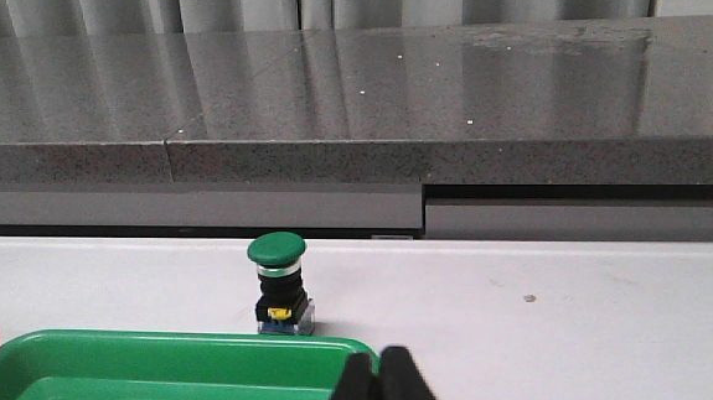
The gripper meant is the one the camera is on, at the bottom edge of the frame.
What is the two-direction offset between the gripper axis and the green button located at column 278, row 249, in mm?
66 to the left, 80 down
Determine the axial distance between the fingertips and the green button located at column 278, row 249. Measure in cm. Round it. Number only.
27
